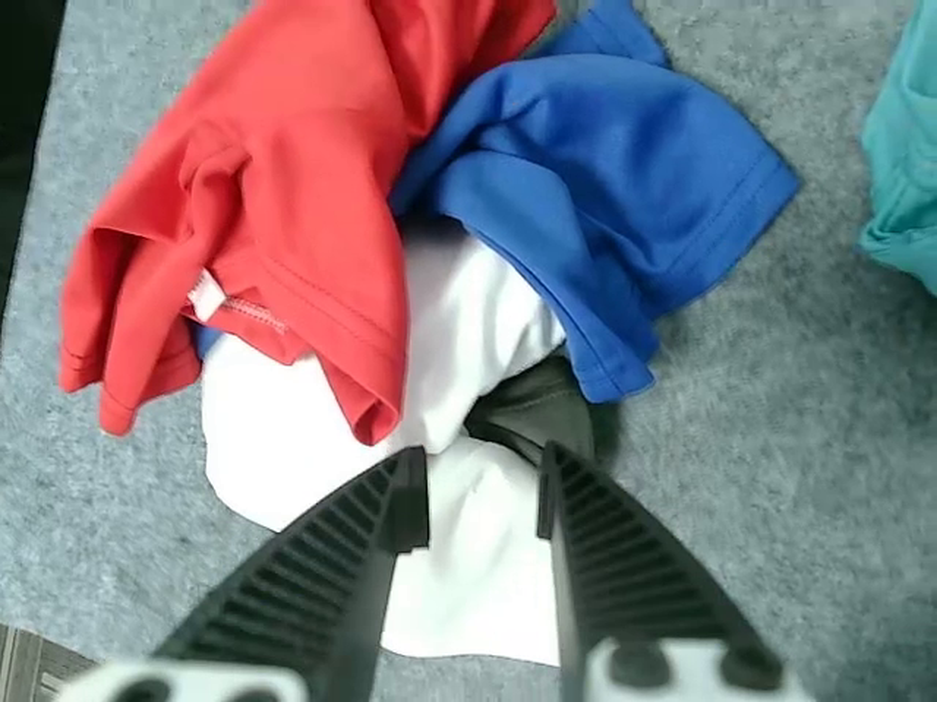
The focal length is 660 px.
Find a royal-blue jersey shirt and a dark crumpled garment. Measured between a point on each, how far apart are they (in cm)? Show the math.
Royal-blue jersey shirt: at (615, 190), depth ≈ 25.0 cm
Dark crumpled garment: at (545, 417), depth ≈ 24.6 cm
Offset across the image ≈ 9.0 cm
Depth offset = 25.0 - 24.6 = 0.4 cm
Distance = sqrt(offset across the image^2 + depth offset^2) = sqrt(9.0^2 + 0.4^2) = 9.0 cm
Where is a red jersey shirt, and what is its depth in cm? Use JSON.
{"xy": [278, 176], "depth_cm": 20.1}
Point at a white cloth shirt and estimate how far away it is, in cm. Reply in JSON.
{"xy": [293, 439], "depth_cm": 24.5}
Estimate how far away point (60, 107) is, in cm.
39.4
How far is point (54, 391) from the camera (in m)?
0.376
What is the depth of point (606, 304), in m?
0.226
